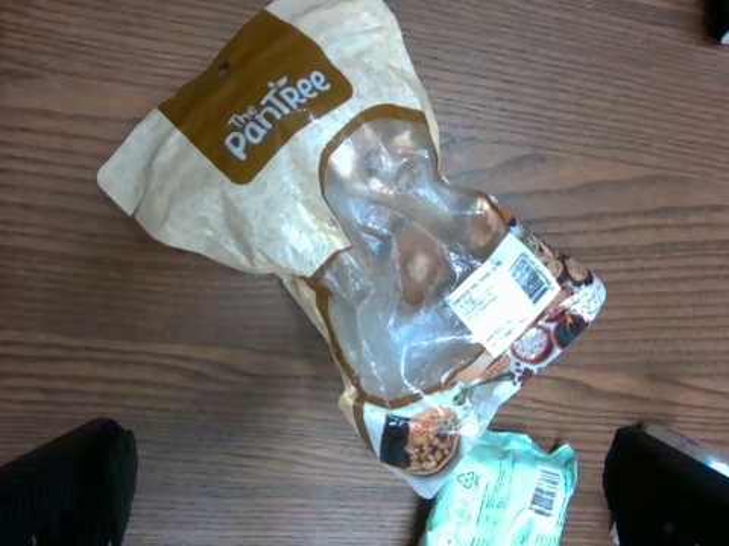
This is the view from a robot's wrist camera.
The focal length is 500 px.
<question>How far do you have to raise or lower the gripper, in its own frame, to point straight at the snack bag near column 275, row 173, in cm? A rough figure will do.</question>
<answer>The TCP, moving up or down in the gripper's frame to center on the snack bag near column 275, row 173, needs to go 2 cm up.</answer>
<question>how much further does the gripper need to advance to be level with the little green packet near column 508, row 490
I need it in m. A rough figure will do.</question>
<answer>0.11 m.</answer>
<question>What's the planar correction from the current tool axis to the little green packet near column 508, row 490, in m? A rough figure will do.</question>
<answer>The sideways and vertical offset from the gripper's axis to the little green packet near column 508, row 490 is 0.08 m right and 0.14 m down.</answer>
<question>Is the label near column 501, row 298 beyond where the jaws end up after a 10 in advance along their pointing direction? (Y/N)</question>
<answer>N</answer>
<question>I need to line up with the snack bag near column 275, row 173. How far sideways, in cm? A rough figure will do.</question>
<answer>For the snack bag near column 275, row 173: 4 cm left.</answer>
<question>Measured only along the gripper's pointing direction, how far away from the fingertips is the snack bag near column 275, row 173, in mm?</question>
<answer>126 mm ahead.</answer>
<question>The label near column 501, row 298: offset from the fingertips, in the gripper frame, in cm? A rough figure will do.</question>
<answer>In the gripper's frame, the offset from the fingertips to the label near column 501, row 298 is 6 cm right, 4 cm down and 13 cm forward.</answer>
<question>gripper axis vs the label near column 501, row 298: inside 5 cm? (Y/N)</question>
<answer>N</answer>
